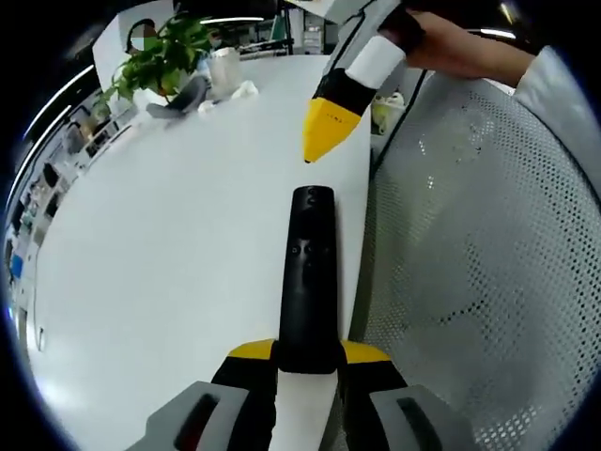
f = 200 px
depth of the black remote control	10.2 centimeters
width of the black remote control in scene	3.3 centimeters
